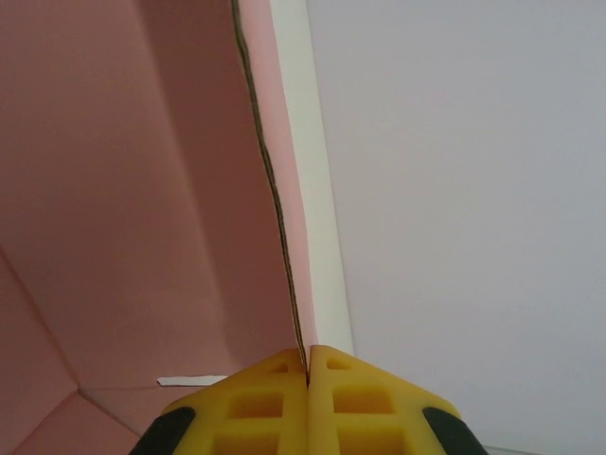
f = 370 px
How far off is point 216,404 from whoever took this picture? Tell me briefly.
The estimated depth of point 216,404 from the camera is 6.6 centimeters.
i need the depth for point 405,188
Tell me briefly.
Point 405,188 has a depth from the camera of 45.2 centimeters.
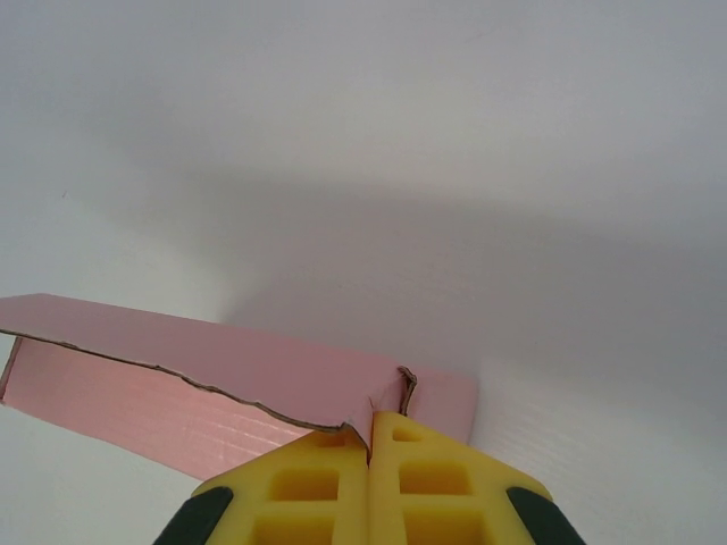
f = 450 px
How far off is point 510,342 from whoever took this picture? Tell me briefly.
The estimated depth of point 510,342 from the camera is 19.6 centimeters.
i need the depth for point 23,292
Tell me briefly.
Point 23,292 has a depth from the camera of 34.1 centimeters.
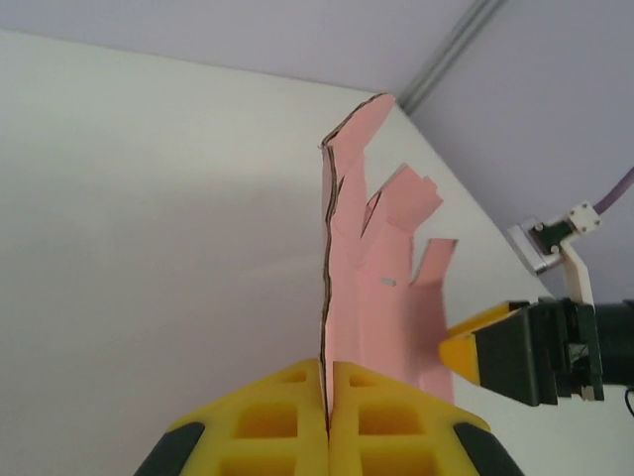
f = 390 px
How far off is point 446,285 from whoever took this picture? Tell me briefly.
The estimated depth of point 446,285 from the camera is 48.9 centimeters.
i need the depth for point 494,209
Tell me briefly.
Point 494,209 has a depth from the camera of 72.7 centimeters.
